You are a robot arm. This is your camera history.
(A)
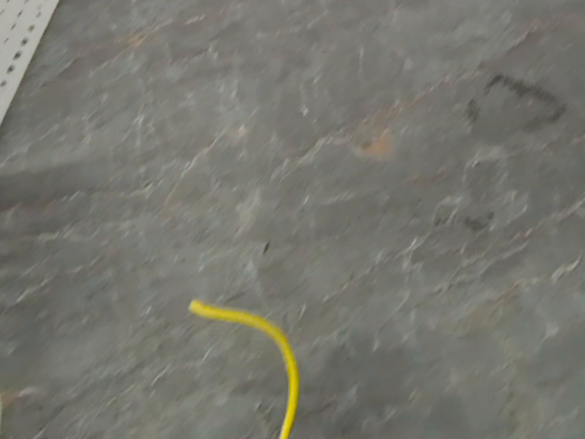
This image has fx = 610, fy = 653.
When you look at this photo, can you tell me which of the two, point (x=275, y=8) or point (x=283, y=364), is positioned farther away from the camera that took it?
point (x=275, y=8)
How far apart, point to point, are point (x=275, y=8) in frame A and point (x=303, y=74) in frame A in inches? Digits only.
2.0
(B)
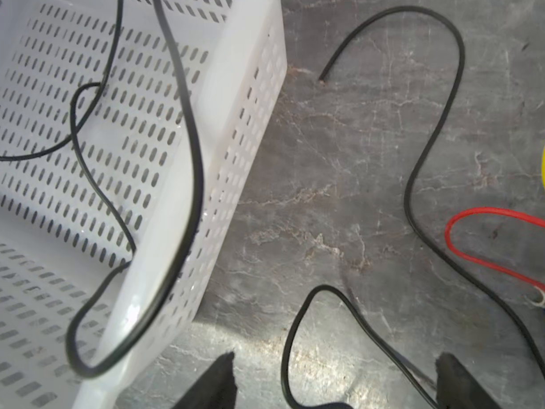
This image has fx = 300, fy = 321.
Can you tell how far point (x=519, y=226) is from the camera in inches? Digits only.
5.9
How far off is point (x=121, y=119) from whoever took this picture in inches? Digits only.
10.5
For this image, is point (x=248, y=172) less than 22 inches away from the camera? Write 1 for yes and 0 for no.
1
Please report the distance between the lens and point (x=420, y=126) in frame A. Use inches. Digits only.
12.4
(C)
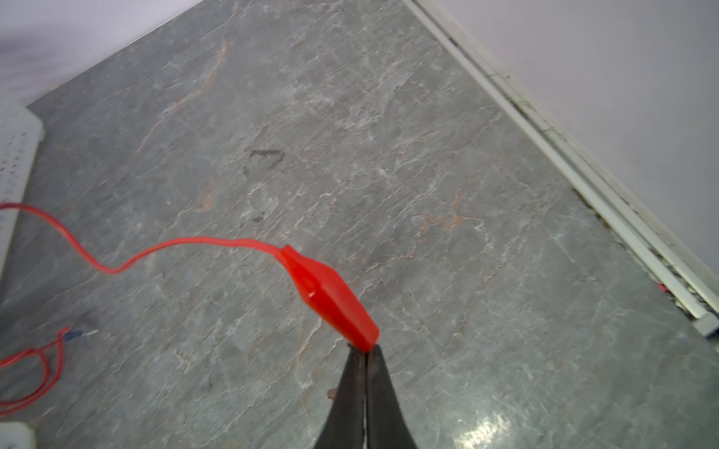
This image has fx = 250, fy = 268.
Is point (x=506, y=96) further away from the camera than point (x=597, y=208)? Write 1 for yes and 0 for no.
1
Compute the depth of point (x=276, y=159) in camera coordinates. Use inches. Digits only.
10.8
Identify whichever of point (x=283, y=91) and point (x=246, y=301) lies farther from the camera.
point (x=283, y=91)
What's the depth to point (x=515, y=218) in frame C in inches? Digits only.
8.6
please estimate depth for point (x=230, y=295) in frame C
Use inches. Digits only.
9.4
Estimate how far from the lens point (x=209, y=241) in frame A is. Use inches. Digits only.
13.3
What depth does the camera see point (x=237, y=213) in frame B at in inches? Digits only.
8.8
